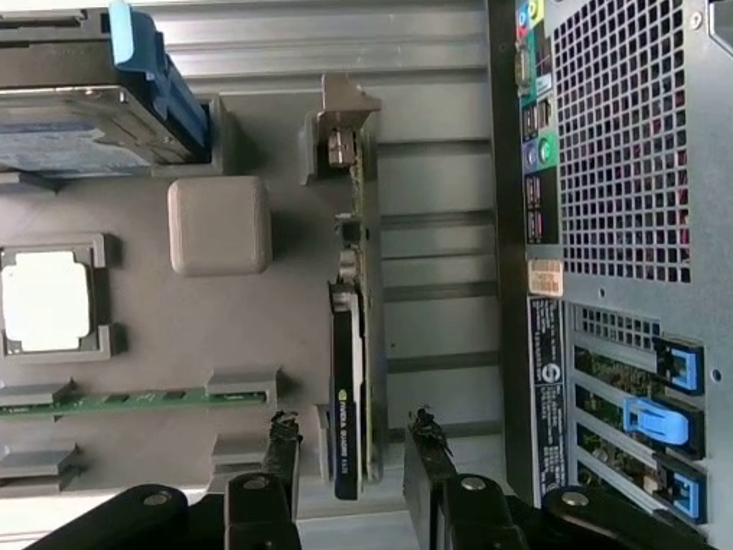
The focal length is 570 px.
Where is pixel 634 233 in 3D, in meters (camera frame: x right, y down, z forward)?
(0.097, -0.015, 0.213)

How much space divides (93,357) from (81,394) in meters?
0.025

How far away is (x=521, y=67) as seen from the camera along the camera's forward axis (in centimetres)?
29.2

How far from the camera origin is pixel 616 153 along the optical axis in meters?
0.223

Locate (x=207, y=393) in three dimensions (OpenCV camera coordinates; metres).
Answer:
(-0.080, 0.059, 0.280)

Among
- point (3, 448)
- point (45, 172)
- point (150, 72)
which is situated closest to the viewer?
point (150, 72)

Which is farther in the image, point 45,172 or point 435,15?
point 435,15

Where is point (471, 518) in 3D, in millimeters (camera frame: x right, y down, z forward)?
(17, 40, 94)

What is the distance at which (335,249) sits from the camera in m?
0.309

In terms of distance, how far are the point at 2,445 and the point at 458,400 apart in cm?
24.9

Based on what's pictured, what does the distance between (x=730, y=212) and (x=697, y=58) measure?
4.8 centimetres

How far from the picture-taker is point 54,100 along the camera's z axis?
151mm

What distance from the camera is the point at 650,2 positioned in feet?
0.646

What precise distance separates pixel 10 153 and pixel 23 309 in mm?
92

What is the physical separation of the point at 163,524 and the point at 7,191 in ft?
0.822

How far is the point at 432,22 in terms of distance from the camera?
1.032 ft

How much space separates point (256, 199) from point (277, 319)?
15.0cm

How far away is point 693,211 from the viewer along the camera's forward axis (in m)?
0.181

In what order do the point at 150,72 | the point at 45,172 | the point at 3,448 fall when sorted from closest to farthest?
the point at 150,72, the point at 45,172, the point at 3,448

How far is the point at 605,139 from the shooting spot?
0.749 ft

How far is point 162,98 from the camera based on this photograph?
0.174 metres

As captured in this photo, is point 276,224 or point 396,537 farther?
point 396,537
